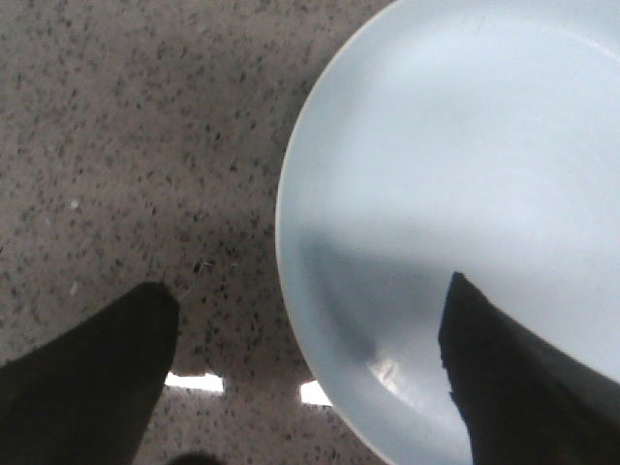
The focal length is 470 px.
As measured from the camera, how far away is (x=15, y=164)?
17.6 cm

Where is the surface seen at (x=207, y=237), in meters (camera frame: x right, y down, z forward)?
(-0.039, 0.010, 0.179)

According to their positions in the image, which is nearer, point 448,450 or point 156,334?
point 156,334

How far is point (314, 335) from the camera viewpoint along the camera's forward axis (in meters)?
0.16

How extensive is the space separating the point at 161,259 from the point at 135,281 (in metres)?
0.01

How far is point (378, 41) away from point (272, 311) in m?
0.10

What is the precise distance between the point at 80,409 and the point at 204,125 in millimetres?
125

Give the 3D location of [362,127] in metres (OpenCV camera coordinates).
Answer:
(0.020, -0.032, 0.181)

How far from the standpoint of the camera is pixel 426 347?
0.591ft

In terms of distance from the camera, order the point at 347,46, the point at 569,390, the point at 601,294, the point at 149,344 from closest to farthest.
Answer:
the point at 569,390, the point at 149,344, the point at 347,46, the point at 601,294

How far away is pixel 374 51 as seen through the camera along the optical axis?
170mm

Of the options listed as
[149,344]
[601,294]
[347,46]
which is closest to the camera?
[149,344]

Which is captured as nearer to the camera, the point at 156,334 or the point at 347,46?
the point at 156,334

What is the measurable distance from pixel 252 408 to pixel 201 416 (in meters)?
0.02

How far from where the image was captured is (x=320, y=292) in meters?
0.17

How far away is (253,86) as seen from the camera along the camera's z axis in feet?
0.61

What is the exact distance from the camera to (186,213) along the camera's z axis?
0.18 meters

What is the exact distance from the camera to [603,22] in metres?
0.18

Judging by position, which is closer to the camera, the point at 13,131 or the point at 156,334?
the point at 156,334

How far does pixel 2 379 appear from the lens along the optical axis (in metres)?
0.07

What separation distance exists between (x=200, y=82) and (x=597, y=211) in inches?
6.48

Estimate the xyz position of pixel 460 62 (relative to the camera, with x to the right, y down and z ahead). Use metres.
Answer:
(0.059, -0.058, 0.187)

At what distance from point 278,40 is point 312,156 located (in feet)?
0.18
